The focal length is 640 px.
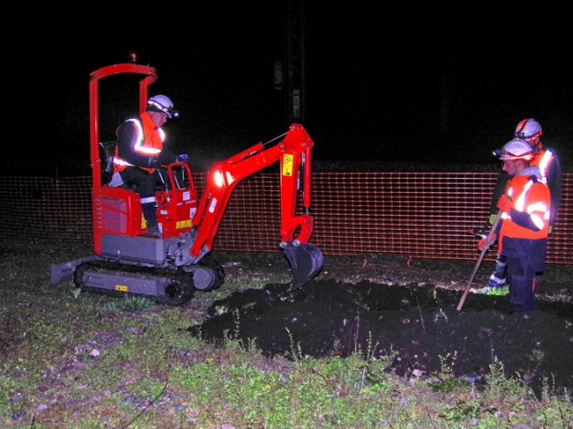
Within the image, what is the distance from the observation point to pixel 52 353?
19.5 feet

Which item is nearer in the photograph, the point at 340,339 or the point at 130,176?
the point at 340,339

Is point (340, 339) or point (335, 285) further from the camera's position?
point (335, 285)

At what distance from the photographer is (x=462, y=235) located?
10.1 m

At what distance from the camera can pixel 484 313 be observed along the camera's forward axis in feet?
18.8

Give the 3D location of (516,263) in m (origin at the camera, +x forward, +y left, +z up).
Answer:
(5.73, -2.09, -0.45)

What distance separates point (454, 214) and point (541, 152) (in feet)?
15.8

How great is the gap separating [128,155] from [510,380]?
182 inches

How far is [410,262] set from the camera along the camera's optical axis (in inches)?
378

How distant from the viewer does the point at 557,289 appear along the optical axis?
7954 millimetres

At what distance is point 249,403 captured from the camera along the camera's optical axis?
484 cm

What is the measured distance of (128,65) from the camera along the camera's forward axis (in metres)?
7.43

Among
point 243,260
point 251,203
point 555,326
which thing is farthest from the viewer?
point 251,203

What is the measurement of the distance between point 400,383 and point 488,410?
30.8 inches

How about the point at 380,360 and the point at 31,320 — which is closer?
the point at 380,360

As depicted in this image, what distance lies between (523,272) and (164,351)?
335 centimetres

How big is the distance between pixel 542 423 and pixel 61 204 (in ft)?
39.2

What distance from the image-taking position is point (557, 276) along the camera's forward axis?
8.65 m

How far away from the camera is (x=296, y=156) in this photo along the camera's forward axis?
6747 millimetres

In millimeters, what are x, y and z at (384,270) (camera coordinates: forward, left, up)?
(9156, -1408, -814)

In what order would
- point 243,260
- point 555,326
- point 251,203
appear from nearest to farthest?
point 555,326 < point 243,260 < point 251,203

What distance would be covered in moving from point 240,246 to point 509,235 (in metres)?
5.70

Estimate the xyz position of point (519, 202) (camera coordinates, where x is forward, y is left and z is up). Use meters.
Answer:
(5.52, -2.05, 0.11)
